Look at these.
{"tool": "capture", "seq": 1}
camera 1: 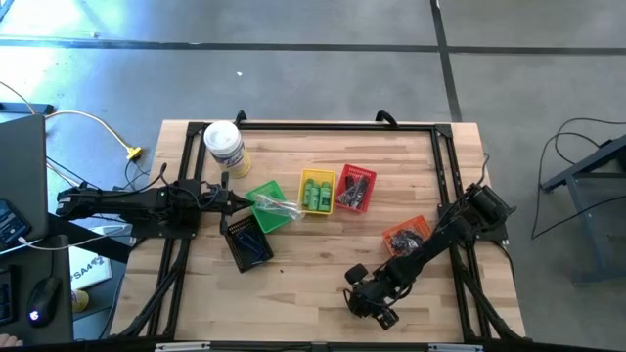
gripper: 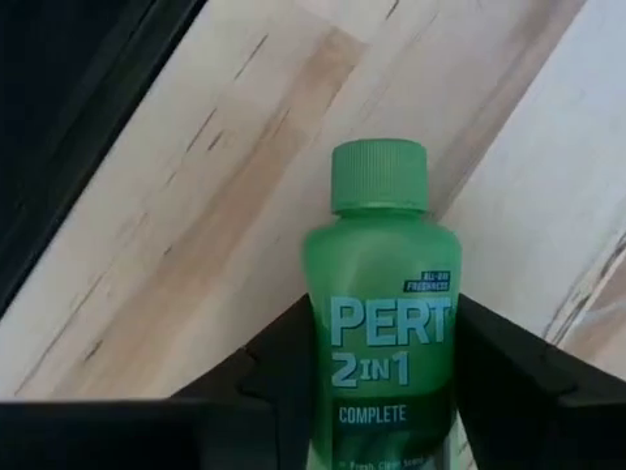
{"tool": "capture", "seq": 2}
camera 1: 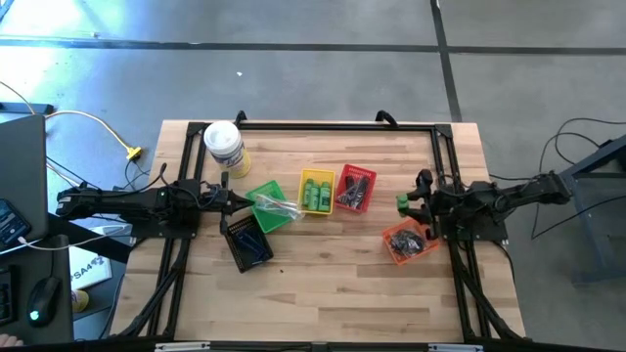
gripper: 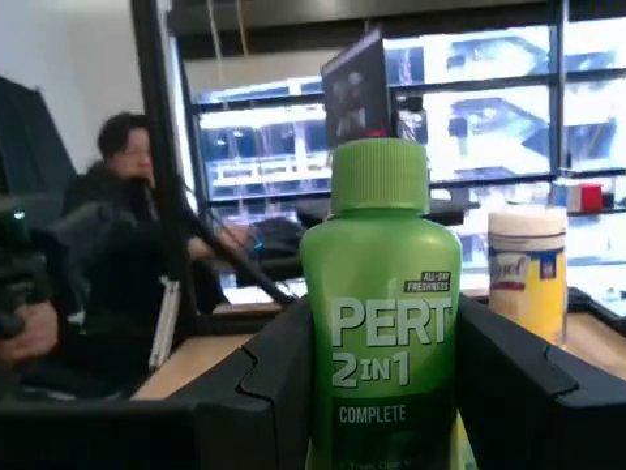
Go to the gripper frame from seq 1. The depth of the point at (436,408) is 81mm.
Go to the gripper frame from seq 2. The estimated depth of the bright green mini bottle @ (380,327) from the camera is 84mm.
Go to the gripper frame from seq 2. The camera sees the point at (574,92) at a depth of 3353mm.
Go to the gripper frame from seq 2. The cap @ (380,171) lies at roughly 91mm from the camera.
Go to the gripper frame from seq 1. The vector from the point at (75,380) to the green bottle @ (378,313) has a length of 93mm.
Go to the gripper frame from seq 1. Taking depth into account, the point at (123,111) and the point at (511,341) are 111mm apart.
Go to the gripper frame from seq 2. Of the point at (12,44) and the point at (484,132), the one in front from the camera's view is the point at (12,44).
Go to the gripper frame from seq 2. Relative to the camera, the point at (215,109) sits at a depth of 3521mm.
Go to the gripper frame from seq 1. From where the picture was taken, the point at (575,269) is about 103mm away.
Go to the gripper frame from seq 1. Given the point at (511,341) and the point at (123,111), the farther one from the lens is the point at (123,111).
